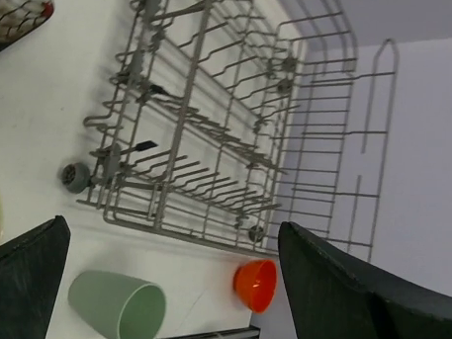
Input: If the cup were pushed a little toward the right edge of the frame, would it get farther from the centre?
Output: No.
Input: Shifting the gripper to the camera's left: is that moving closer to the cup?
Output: Yes.
